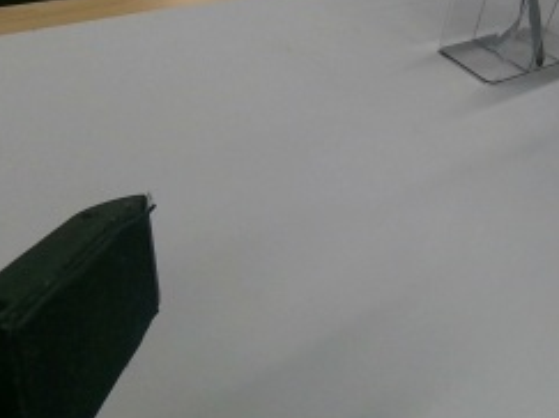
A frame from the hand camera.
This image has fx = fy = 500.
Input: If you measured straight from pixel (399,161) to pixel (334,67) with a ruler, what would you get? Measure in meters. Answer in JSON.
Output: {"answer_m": 0.107}
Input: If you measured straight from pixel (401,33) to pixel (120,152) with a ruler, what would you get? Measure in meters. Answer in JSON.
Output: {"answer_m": 0.247}
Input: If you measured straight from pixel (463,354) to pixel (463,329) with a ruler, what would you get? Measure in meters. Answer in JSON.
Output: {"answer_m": 0.012}
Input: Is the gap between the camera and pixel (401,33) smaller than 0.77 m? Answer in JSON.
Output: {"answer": true}
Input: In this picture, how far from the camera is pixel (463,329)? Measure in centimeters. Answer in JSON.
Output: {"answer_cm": 20.3}
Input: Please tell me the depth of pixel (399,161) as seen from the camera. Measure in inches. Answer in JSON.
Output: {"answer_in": 11.0}
